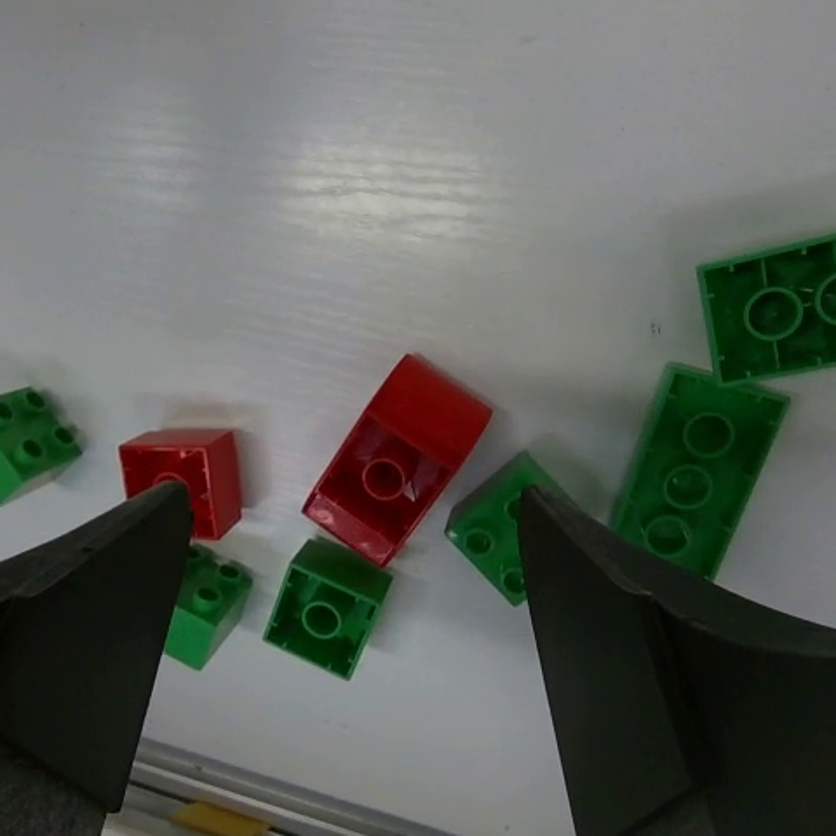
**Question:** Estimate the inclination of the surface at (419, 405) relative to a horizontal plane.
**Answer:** 44°

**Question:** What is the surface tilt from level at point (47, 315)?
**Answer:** 0°

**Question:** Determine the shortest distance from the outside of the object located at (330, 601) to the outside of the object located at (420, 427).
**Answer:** 1.0 cm

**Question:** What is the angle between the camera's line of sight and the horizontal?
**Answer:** 72°

